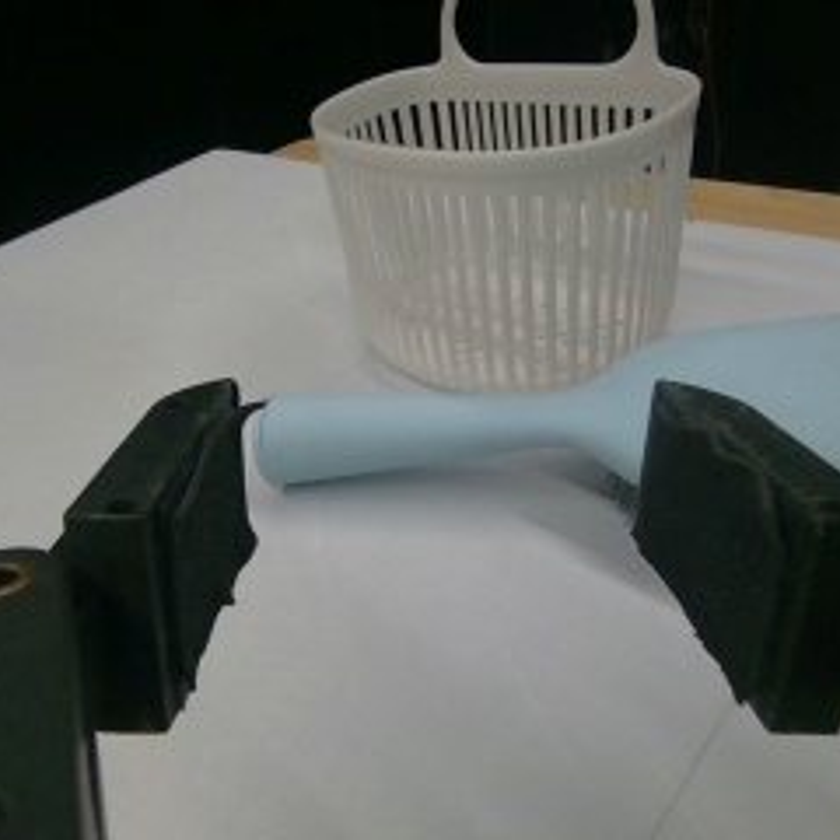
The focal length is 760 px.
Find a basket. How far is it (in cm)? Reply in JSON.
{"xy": [505, 166], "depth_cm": 21.6}
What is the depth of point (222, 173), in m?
0.558
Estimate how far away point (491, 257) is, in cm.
23.9
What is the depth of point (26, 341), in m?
0.385
